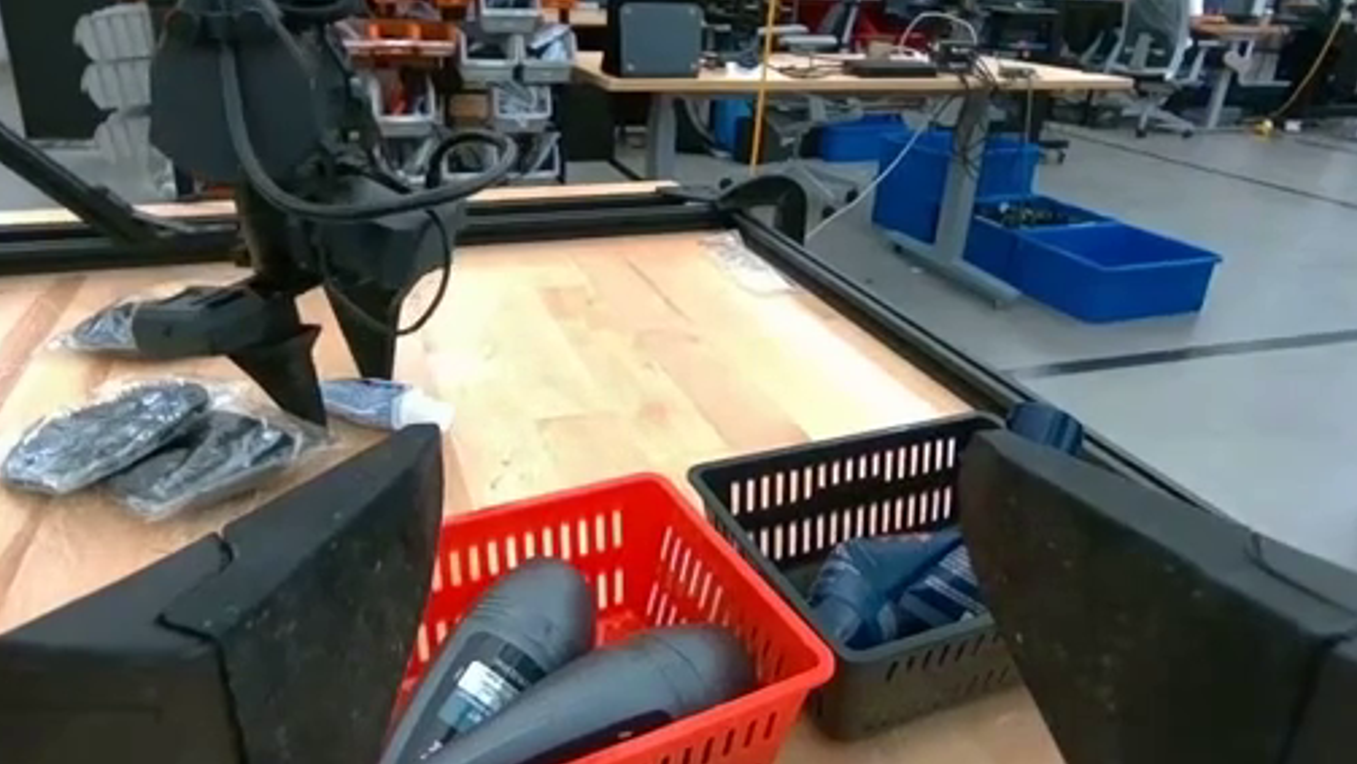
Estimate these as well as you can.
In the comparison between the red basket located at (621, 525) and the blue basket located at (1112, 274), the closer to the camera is the red basket.
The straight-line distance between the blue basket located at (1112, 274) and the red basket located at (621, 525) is 2.93 metres.
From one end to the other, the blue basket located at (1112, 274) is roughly 0.64 metres.
